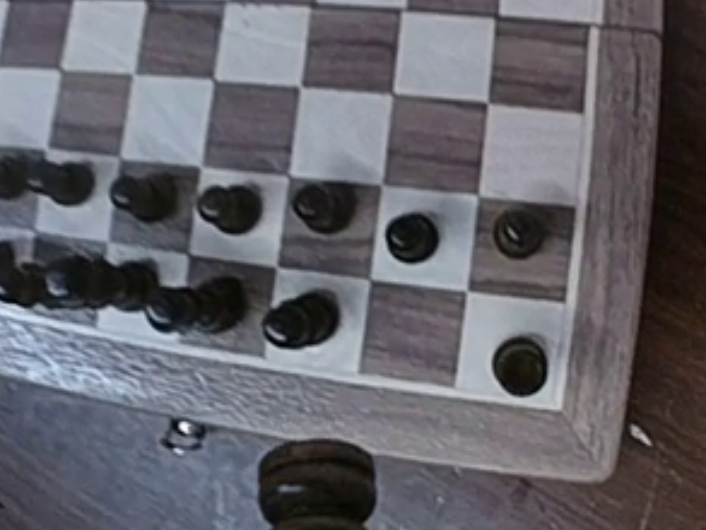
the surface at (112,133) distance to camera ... 274 mm
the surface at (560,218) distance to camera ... 247 mm
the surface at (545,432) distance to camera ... 246 mm
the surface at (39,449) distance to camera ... 301 mm
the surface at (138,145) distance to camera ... 272 mm
